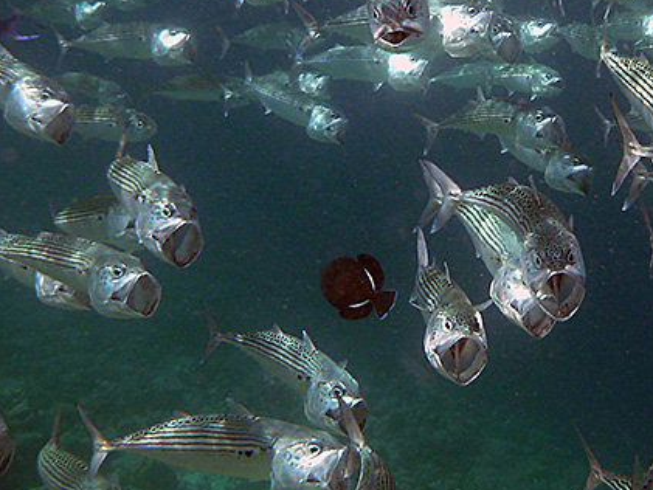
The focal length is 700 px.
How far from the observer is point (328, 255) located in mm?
28817

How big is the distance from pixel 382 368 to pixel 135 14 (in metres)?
35.4

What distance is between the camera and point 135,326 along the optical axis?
67.4ft

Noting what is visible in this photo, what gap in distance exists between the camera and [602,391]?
23919 millimetres

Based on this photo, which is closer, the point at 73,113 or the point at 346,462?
the point at 346,462

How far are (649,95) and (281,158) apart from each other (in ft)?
131

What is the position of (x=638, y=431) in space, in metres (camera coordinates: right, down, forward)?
(10.34, 6.26, 21.75)

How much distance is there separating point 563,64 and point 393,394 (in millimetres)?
26636

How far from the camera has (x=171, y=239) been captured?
522 centimetres

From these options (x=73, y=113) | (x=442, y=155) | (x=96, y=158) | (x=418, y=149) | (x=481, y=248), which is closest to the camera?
(x=481, y=248)

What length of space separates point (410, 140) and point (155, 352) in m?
19.8

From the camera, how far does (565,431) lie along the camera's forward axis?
61.6ft

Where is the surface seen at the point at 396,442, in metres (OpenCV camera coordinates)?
(1.55, 4.14, 14.79)

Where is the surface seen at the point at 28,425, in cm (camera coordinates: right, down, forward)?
(-507, 321, 1413)

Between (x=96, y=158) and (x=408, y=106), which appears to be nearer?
(x=408, y=106)

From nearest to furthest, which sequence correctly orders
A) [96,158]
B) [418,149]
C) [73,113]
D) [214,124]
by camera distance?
[73,113] < [418,149] < [96,158] < [214,124]

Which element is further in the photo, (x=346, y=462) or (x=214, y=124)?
(x=214, y=124)

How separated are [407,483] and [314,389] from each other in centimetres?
869

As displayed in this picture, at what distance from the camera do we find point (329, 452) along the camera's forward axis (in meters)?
4.69

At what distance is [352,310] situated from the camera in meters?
5.23

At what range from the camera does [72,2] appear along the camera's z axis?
587 inches

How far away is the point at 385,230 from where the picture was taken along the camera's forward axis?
103 ft

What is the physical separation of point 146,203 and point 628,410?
22.7 m
